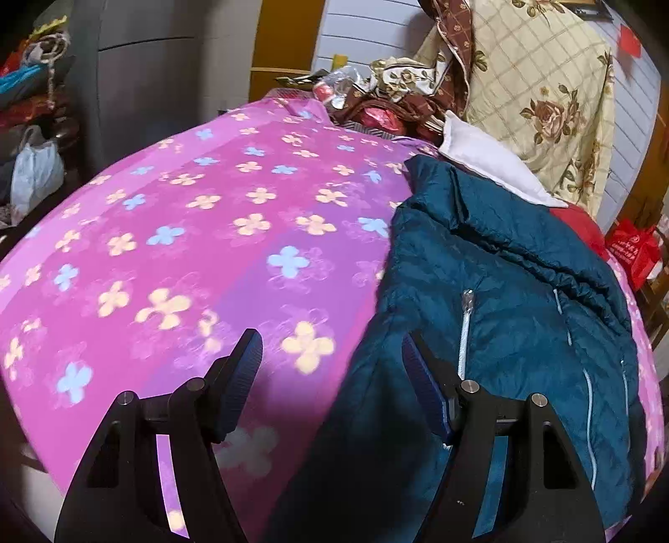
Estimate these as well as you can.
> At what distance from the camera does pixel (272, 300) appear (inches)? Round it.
8 in.
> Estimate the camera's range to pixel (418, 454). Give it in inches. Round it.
5 in.
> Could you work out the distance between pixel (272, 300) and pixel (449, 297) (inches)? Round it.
6 in.
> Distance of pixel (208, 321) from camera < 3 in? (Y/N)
N.
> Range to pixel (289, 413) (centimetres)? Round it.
15 cm.
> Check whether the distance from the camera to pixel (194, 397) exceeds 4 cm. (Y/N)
Y.
